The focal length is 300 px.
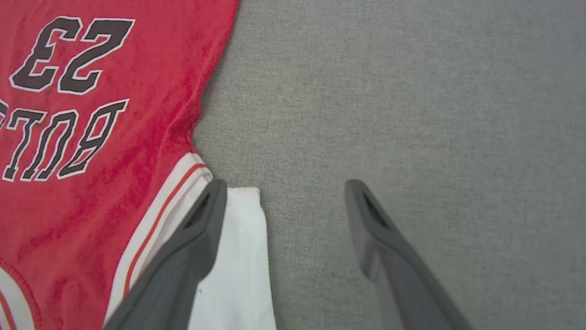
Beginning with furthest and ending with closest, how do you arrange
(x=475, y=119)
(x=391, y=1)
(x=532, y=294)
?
(x=391, y=1), (x=475, y=119), (x=532, y=294)

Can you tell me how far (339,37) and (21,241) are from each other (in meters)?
0.283

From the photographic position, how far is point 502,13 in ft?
0.810

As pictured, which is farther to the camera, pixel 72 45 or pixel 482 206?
pixel 72 45

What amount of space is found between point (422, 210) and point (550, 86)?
0.139 meters

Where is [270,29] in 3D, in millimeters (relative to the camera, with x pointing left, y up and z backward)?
(19, 113, -252)

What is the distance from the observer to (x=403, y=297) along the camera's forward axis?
68mm

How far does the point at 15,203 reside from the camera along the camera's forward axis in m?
0.211

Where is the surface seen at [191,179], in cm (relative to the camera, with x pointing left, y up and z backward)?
(6.7, -0.9, -19.6)

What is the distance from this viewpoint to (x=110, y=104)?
9.18 inches

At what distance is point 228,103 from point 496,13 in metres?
0.227

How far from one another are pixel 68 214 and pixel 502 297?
28.8 centimetres

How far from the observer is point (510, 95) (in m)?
0.220

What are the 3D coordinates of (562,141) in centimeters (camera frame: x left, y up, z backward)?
(-18.4, 1.6, -20.7)

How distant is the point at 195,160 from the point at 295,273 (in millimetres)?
100

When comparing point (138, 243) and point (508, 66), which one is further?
point (508, 66)

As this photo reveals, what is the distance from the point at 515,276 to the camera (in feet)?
0.595

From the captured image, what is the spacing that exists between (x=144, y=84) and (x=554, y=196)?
0.994ft

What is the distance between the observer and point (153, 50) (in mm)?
248

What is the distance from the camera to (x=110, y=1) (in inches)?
10.80

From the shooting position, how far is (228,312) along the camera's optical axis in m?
0.176

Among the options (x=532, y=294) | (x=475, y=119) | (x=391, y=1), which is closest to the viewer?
(x=532, y=294)

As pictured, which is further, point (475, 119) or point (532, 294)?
point (475, 119)
